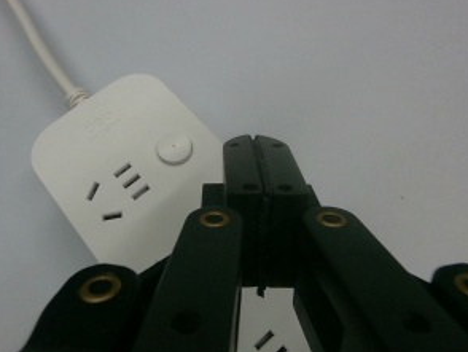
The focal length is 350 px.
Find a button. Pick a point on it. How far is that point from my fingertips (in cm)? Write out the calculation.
Where the fingertips would meet: at (260, 187), depth ≈ 11.2 cm
Button: at (174, 145), depth ≈ 14.2 cm
Forward = object depth - fingertip depth = 14.2 - 11.2 = 3.0 cm
Right of the fingertips ≈ -3.3 cm
Down from the fingertips ≈ -1.7 cm
Straight-line distance = √(forward² + right² + down²) = √(3.0² + (-3.3)² + (-1.7)²) = 4.8 cm
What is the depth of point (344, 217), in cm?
7.9
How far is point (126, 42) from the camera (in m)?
0.209
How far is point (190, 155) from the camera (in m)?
0.142
